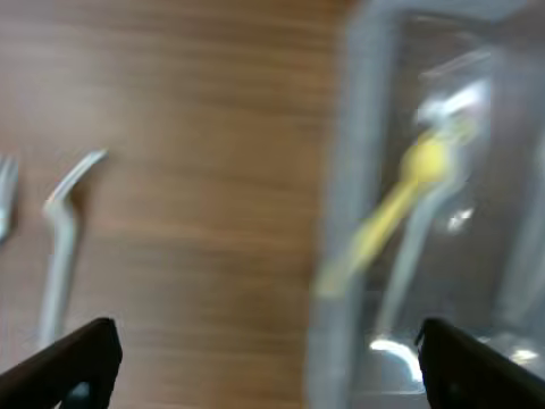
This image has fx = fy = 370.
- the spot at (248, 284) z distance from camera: 11.0 inches
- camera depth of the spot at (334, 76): 10.1 inches
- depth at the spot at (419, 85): 10.3 inches
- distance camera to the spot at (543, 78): 10.5 inches
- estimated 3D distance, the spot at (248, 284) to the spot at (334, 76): 6.4 inches
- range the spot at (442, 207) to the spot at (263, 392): 8.0 inches
